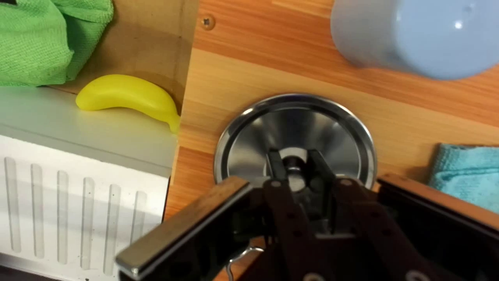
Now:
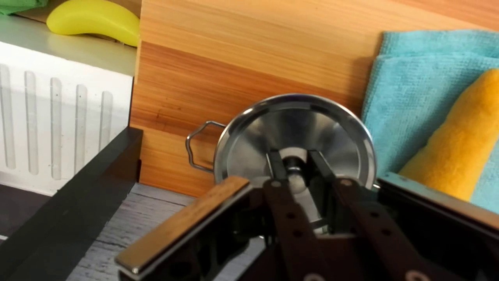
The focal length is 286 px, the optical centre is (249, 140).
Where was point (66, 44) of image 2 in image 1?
[97, 128]
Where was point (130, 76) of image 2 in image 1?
[166, 178]
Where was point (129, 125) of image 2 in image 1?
[162, 222]
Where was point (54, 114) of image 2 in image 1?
[86, 210]
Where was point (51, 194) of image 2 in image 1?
out of view
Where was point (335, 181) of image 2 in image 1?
on the gripper
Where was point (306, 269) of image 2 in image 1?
on the gripper
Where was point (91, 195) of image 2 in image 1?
out of view
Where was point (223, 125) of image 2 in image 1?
hidden
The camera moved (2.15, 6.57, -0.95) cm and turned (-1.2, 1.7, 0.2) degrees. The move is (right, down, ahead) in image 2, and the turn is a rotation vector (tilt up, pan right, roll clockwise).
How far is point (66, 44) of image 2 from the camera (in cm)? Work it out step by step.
Match in image 1: (97, 128)
Lens distortion: small
With the camera's turn undone = (97, 128) rotated by (1.2, -1.7, -0.2) degrees = (86, 122)
Shift in y = 122 - 44 = 78 px
Pixels from centre = 122 - 140 = -18 px
Depth = (focal length × move down - pixels from centre × move ahead) / shift = (286 × 6.57 - (-18) × (-0.95)) / 78 = (1879.02 - 17.1) / 78 = 1861.92 / 78 = 23.9 cm
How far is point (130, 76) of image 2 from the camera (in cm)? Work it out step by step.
Match in image 1: (166, 178)
Lens distortion: small
With the camera's turn undone = (166, 178) rotated by (1.2, -1.7, -0.2) degrees = (157, 173)
Shift in y = 173 - 76 = 97 px
Pixels from centre = 173 - 140 = 33 px
Depth = (focal length × move down - pixels from centre × move ahead) / shift = (286 × 6.57 - 33 × (-0.95)) / 97 = (1879.02 - (-31.35)) / 97 = 1910.37 / 97 = 19.7 cm
